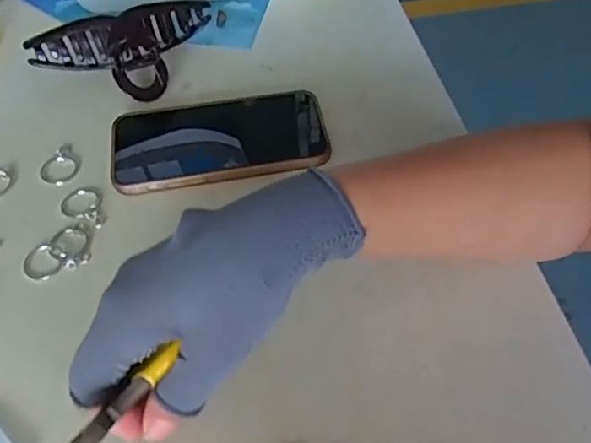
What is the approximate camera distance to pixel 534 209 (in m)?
0.299

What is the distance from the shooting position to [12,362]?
32.4 centimetres

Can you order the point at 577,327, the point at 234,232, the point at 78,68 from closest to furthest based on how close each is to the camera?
the point at 234,232
the point at 78,68
the point at 577,327

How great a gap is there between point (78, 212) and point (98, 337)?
0.521ft

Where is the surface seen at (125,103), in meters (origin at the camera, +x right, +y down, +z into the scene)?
(-0.127, -0.089, 0.447)

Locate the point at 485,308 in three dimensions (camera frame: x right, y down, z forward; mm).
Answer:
(107, 49, 312)

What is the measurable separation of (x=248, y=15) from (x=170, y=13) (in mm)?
78

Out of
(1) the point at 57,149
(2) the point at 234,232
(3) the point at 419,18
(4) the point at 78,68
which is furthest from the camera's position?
(3) the point at 419,18

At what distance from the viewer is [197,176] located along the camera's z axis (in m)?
0.389

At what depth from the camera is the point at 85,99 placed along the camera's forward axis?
1.493 ft

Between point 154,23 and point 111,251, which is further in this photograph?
point 154,23

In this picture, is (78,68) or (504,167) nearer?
(504,167)

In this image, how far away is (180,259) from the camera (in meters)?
0.245

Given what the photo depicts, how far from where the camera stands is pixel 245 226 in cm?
24.9

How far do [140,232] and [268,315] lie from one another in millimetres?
157

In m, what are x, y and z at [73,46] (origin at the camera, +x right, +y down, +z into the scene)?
(-0.173, -0.137, 0.469)

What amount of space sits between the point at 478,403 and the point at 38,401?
22.7 cm

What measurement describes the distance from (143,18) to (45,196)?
0.168 metres

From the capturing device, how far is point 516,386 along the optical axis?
29.1cm

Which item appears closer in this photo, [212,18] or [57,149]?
[57,149]

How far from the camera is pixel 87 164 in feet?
1.355

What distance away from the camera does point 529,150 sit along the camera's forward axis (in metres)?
0.296
